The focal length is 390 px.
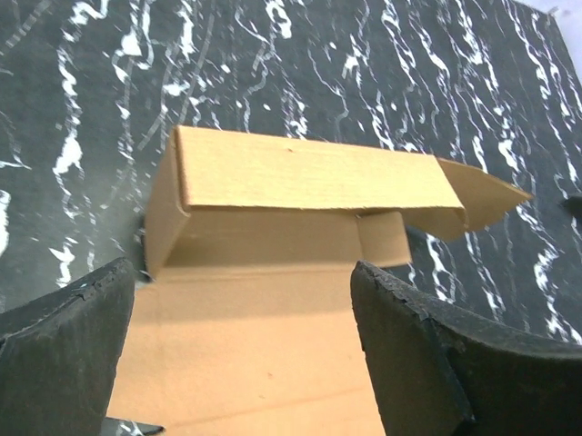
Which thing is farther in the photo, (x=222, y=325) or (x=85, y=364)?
(x=222, y=325)

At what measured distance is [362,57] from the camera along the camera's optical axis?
1.421 ft

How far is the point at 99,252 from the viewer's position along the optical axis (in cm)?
24.0

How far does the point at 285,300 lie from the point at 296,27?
0.900 feet

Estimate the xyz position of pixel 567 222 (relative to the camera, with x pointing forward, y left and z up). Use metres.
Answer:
(0.515, -0.336, -0.006)

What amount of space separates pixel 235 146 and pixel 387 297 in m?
0.124

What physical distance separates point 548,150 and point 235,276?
48.2 cm

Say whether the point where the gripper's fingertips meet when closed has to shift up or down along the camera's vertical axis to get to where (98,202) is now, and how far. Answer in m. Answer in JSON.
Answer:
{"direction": "up", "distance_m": 0.030}

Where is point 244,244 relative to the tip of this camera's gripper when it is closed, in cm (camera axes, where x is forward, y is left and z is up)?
(14.4, 1.6, -0.1)

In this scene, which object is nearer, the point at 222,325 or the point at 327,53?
the point at 222,325

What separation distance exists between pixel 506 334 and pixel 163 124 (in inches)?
10.54

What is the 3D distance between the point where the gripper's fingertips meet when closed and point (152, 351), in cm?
12.9

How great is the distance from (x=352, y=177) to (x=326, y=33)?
0.253 meters

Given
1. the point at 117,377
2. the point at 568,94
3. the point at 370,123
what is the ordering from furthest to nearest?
1. the point at 568,94
2. the point at 370,123
3. the point at 117,377

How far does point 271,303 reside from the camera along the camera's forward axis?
0.287m

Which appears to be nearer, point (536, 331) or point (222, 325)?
point (222, 325)

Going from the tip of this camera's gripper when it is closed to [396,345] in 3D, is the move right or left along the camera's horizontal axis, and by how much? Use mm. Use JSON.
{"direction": "right", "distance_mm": 47}

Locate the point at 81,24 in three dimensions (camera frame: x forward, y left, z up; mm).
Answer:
(285, 161, 149)

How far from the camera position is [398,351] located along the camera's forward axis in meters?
0.107

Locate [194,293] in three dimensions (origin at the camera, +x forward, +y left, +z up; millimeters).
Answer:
(262, 66, -52)

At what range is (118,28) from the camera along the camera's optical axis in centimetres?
30.0

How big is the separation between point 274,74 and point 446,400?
0.331 meters

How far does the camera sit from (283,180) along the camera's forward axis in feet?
0.688

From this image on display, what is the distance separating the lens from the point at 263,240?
0.302 m

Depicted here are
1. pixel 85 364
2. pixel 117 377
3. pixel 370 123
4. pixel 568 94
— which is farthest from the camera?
pixel 568 94

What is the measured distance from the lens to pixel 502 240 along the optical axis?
44.2cm

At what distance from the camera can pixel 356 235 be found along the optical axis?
0.347m
